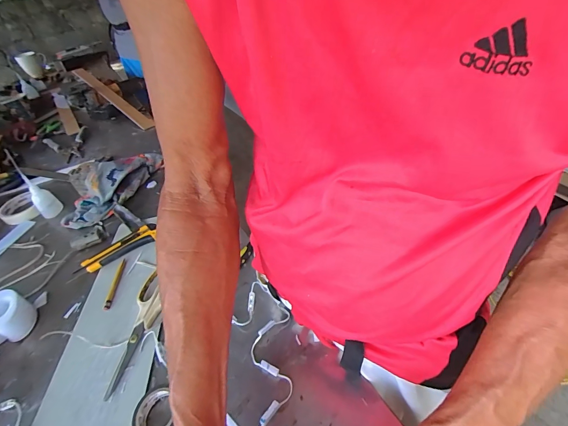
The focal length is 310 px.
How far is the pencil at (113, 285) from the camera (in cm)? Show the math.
Edges: (124, 259), (105, 310)
Actual span across the view ~ 9.2 cm
Span in pixels = sqrt((124 - 105)**2 + (310 - 259)**2) = 54 px
Distance = focal length * actual span / span in pixels = 310 * 9.2 / 54 = 52.8 cm
